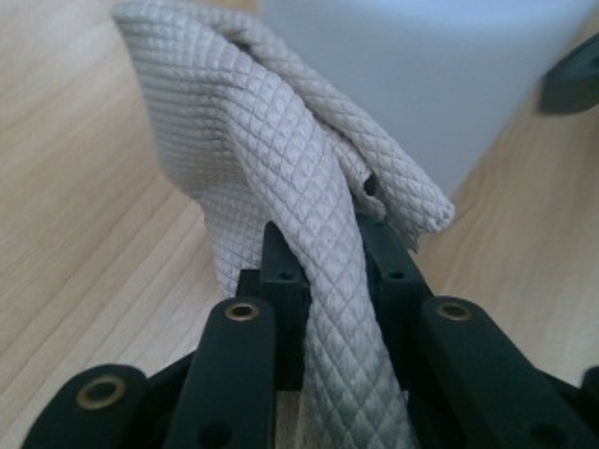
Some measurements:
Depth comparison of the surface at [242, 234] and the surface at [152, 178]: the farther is the surface at [152, 178].
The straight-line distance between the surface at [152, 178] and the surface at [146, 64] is 0.108 meters.
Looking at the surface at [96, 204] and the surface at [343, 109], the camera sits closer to the surface at [343, 109].
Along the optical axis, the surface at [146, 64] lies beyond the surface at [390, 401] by 0.022 meters.
